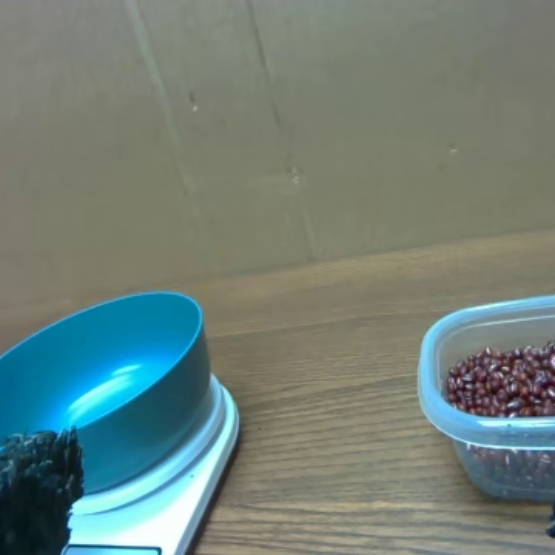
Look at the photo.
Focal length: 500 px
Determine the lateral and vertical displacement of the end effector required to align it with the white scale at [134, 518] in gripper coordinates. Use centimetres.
You'd move 11.9 cm left and 19.1 cm down.
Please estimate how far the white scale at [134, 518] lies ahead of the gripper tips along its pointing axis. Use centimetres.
Approximately 14.2 cm.
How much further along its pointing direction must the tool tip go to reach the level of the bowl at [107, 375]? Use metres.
Approximately 0.267 m.
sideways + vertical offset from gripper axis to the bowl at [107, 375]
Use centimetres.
Shift 18.4 cm left and 17.5 cm down.
